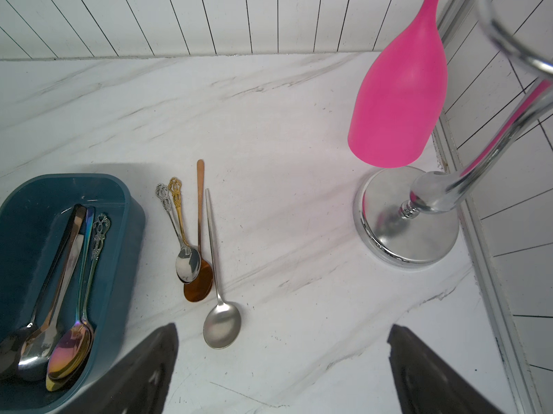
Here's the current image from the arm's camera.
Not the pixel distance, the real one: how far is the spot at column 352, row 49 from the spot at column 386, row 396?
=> 573 millimeters.
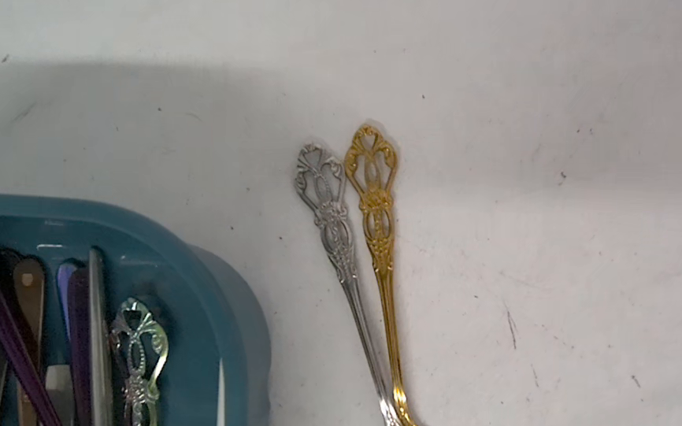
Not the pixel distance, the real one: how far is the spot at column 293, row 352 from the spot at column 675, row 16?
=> 192 millimeters.
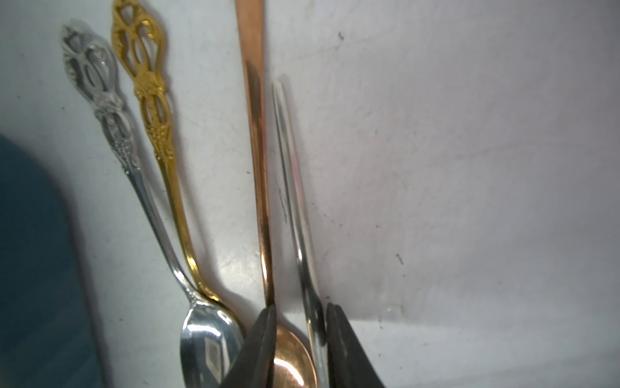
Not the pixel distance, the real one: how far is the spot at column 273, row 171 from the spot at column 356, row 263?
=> 49 millimeters.
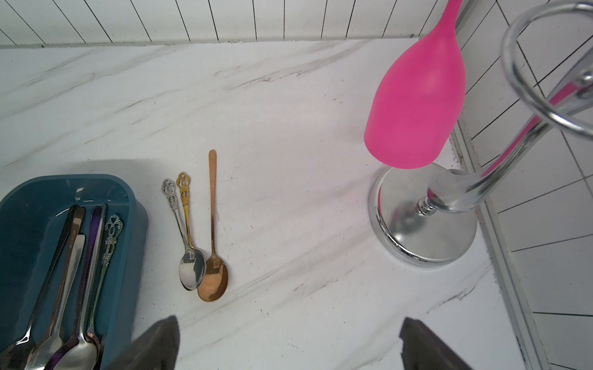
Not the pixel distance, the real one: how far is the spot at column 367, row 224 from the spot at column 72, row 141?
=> 481 millimeters.
